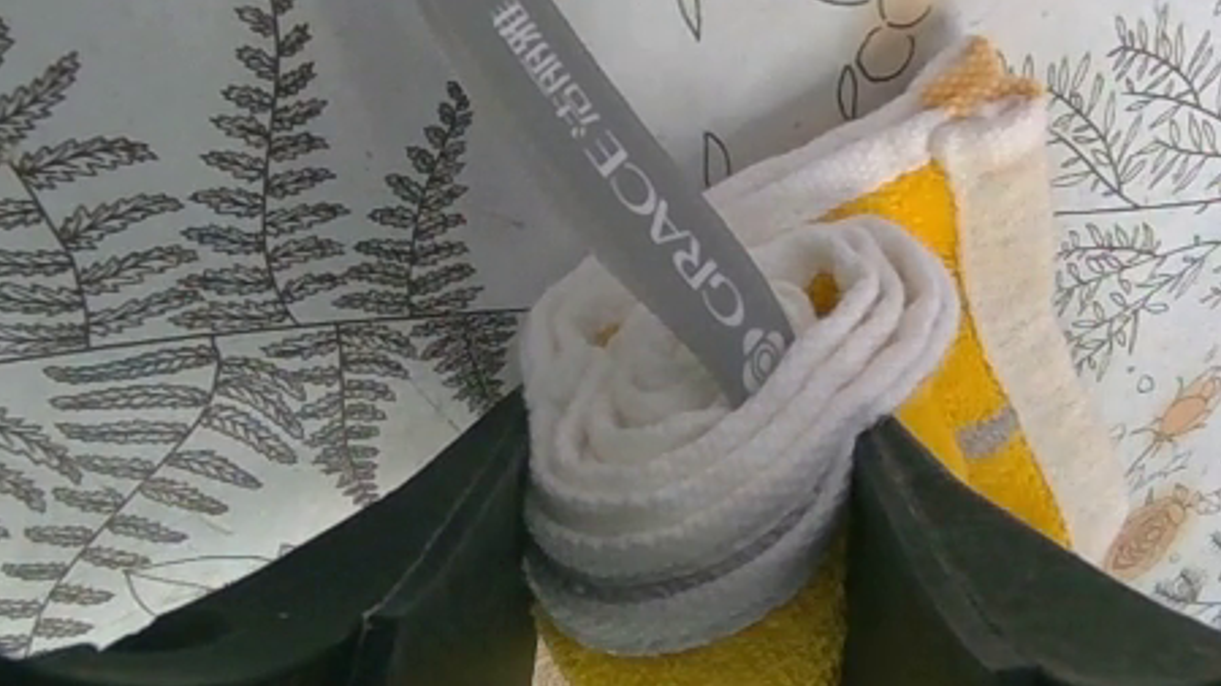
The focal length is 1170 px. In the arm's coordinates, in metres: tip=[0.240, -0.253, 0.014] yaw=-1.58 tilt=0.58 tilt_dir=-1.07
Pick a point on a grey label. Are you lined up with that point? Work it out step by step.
Grey label: at (660, 239)
Spot straight below the gripper: (647, 358)
Gap right in the image: about -0.007 m
Gap up in the image: about 0.033 m
Image right, in the arm's axes = (cos(yaw), sin(yaw)) = (cos(-1.58), sin(-1.58)) = (-0.009, -1.000)
Image up, in the arm's axes = (-sin(yaw), cos(yaw)) = (1.000, -0.009)
Move = gap right * image right + gap up * image up = -0.007 * (-0.009, -1.000) + 0.033 * (1.000, -0.009) = (0.033, 0.007) m
Goal = tip + move = (0.240, -0.253) + (0.033, 0.007) = (0.273, -0.246) m
Length of the move = sqrt(0.033^2 + 0.007^2) = 0.034 m
Lined up (within 0.02 m)? 0.034 >= 0.02, so no
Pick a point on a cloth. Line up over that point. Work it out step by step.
Cloth: at (894, 220)
Spot straight below the gripper: (647, 358)
Gap right in the image: about 0.029 m
Gap up in the image: about 0.020 m
Image right, in the arm's axes = (cos(yaw), sin(yaw)) = (cos(-1.58), sin(-1.58)) = (-0.009, -1.000)
Image up, in the arm's axes = (-sin(yaw), cos(yaw)) = (1.000, -0.009)
Move = gap right * image right + gap up * image up = 0.029 * (-0.009, -1.000) + 0.020 * (1.000, -0.009) = (0.020, -0.029) m
Goal = tip + move = (0.240, -0.253) + (0.020, -0.029) = (0.260, -0.282) m
Length of the move = sqrt(0.020^2 + (-0.029)^2) = 0.035 m
Lined up already (within 0.02 m)? 0.035 >= 0.02, so no
